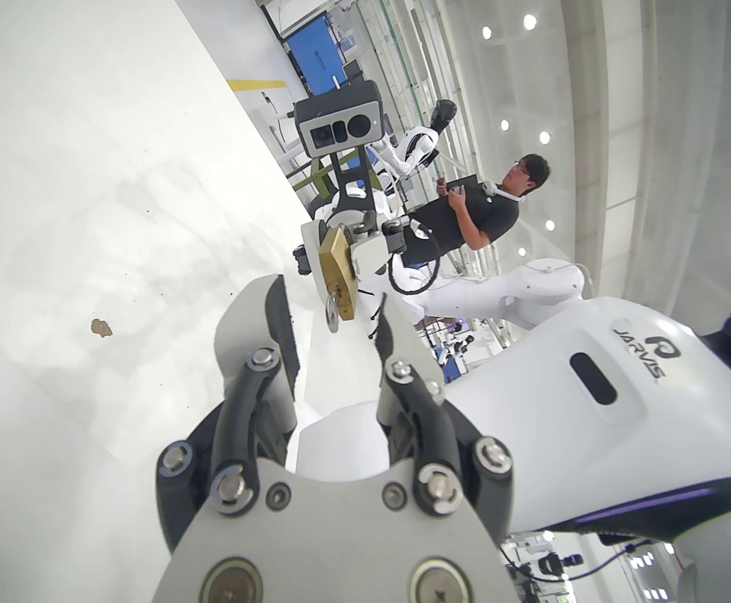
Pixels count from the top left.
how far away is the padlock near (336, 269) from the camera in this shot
14.2 centimeters
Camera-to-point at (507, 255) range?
553.1 centimeters
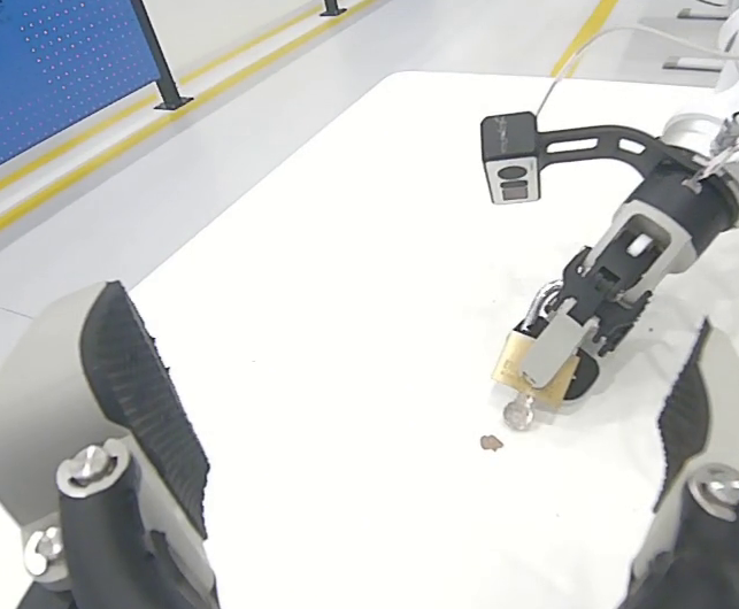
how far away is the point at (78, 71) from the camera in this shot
229.5 centimeters
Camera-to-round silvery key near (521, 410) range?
33.9 centimeters
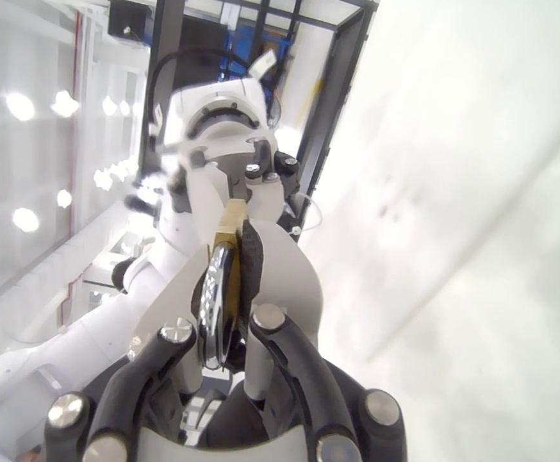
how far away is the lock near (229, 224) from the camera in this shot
13.0 centimeters
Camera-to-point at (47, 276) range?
476.8 centimeters
